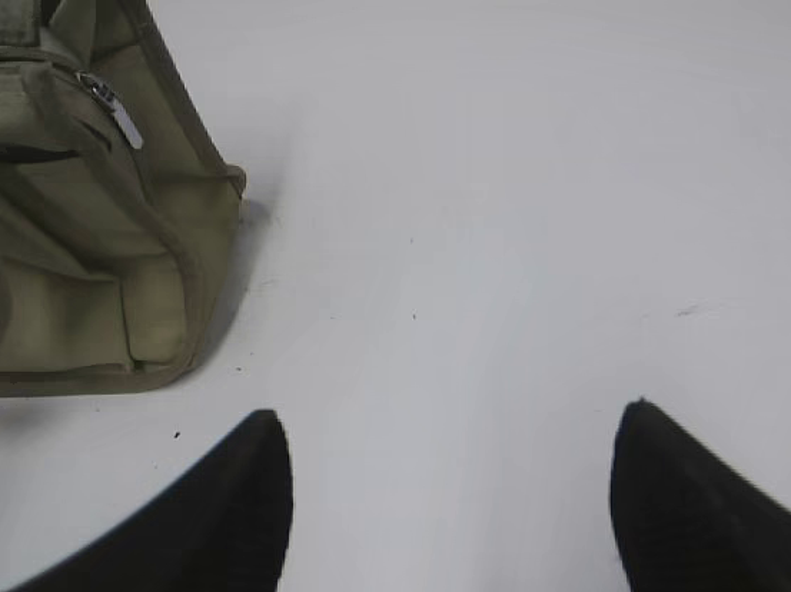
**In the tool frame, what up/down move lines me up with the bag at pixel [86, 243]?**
Shift 3.3 cm down.

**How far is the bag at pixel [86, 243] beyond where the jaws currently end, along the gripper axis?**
Looks like 22.1 cm.

